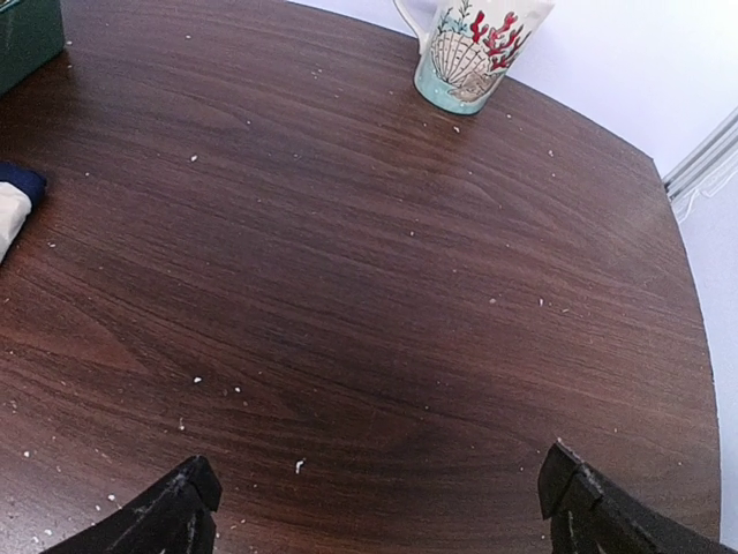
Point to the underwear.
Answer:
(13, 209)

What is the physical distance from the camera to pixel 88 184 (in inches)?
8.29

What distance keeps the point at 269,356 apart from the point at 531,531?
184mm

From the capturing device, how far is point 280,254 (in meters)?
0.23

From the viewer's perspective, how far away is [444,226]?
27.2cm

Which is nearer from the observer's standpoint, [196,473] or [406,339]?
[196,473]

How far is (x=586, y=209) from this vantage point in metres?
0.34

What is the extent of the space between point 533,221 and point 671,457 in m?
0.24

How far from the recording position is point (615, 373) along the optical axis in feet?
0.84

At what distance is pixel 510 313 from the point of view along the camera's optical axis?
25.3 cm

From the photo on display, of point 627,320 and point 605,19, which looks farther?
point 605,19

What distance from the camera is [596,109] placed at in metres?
0.43

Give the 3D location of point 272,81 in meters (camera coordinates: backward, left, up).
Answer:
(-0.302, 0.088, 0.166)

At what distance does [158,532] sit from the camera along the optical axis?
0.06 meters

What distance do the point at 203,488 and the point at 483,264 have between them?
226mm

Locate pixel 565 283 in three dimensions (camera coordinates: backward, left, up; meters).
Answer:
(-0.282, -0.149, -0.007)

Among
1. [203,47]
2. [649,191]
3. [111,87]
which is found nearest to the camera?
[111,87]

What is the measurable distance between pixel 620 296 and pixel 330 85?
0.32 meters

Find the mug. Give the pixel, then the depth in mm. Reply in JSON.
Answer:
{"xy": [473, 46], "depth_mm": 279}
